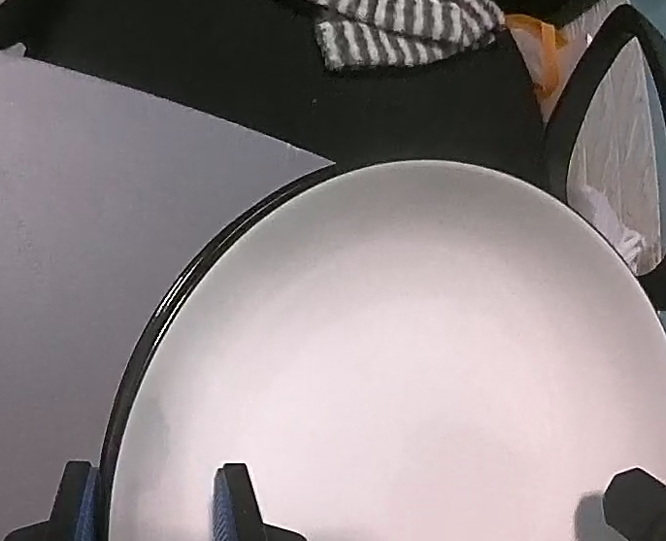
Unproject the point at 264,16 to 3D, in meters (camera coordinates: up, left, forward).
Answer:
(0.212, 0.046, 0.468)

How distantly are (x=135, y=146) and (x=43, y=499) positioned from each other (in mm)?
105

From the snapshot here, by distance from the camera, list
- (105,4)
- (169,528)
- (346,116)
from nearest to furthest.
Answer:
(169,528), (105,4), (346,116)

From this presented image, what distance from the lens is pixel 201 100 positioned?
425 mm

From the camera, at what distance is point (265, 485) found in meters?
0.132

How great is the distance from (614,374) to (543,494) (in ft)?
0.143

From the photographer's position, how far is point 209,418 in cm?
12.5

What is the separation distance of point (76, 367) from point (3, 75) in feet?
0.302

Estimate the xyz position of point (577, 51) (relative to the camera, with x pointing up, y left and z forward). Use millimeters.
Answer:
(318, -382, 797)

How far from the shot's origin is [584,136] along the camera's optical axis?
0.953 m

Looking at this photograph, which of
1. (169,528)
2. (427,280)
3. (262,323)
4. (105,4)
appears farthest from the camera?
(105,4)

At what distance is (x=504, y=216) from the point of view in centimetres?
16.1

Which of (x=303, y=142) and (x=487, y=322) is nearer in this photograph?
(x=487, y=322)

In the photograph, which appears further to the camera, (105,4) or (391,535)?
(105,4)

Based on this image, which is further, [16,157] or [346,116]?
[346,116]

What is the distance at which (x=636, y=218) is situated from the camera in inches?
31.93

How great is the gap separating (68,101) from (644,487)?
209 millimetres

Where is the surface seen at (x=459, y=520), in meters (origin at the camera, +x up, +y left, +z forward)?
(-0.070, -0.041, 0.162)

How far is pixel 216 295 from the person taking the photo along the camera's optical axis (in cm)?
12.4

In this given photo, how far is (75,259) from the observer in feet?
0.502

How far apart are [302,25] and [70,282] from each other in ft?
1.304

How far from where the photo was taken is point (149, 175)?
167 millimetres

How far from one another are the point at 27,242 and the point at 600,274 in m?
0.167
